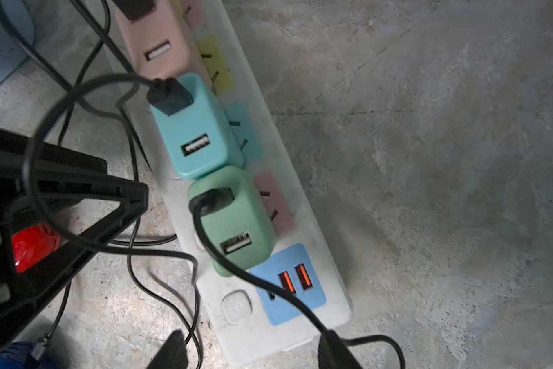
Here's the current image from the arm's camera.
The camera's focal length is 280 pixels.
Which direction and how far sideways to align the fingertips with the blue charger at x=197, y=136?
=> For the blue charger at x=197, y=136: 2 cm to the left.
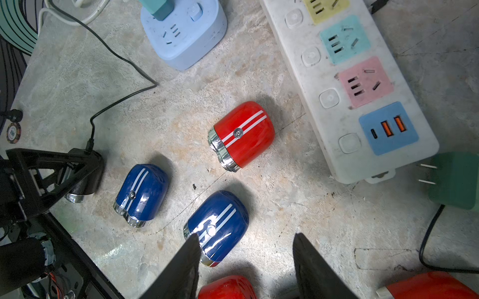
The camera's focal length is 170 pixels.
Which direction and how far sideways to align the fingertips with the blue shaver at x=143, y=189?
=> For the blue shaver at x=143, y=189: 12 cm to the left.
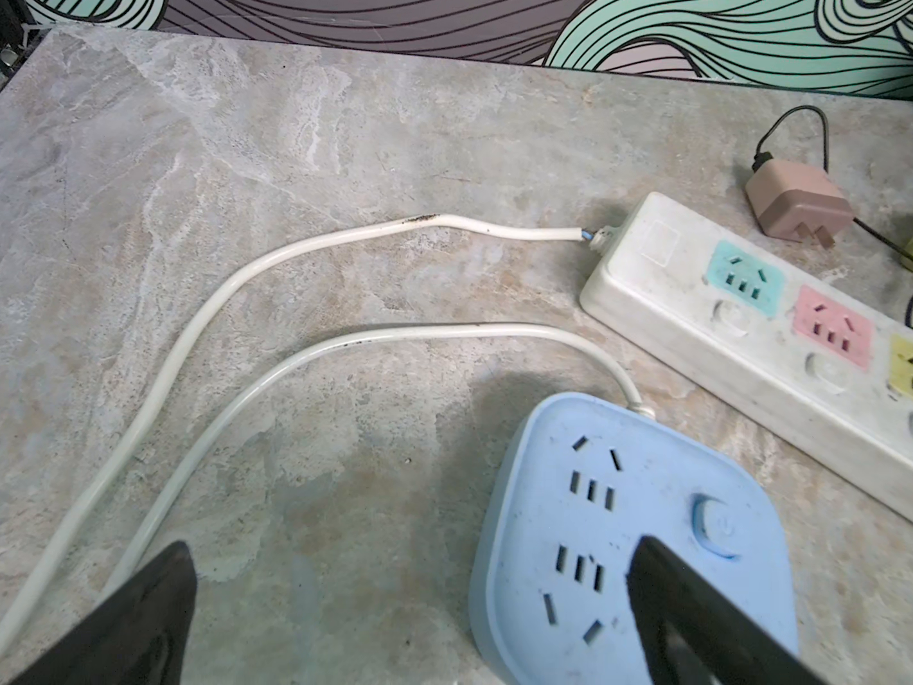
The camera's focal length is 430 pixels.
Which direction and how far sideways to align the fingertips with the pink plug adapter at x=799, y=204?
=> For the pink plug adapter at x=799, y=204: 24 cm to the right.
